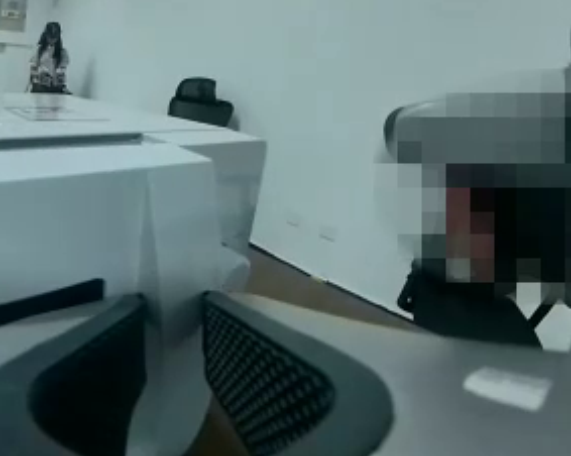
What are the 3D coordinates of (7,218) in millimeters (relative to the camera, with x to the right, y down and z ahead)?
(-67, 2, 55)

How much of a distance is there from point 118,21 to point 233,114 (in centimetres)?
179.5

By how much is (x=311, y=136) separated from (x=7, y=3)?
179.62 inches

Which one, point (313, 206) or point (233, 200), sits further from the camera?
point (313, 206)

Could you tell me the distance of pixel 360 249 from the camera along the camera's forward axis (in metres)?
1.825

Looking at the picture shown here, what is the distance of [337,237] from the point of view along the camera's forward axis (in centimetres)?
186.5

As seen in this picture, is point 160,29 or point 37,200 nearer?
point 37,200

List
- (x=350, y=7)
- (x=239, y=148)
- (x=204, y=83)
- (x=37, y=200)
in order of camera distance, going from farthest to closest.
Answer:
(x=204, y=83) → (x=350, y=7) → (x=239, y=148) → (x=37, y=200)

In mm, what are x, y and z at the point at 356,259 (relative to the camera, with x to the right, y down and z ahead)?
(397, 178, 1849)

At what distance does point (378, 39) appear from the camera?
4.784ft

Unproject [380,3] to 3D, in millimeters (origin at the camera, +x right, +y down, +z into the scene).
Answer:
(583, -1100, 1386)

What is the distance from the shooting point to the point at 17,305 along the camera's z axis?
0.215 ft

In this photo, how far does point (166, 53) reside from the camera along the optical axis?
207.5 centimetres

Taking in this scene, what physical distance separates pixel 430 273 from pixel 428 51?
101.5 centimetres

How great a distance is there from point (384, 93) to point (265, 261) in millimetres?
1339

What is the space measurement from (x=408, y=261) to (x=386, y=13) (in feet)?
4.153

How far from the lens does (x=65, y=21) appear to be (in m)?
2.700

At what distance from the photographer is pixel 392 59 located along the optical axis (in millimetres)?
1467

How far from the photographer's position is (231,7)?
5.677 ft

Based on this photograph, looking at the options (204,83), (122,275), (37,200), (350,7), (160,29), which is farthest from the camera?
(160,29)

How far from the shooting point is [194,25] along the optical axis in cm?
188.6
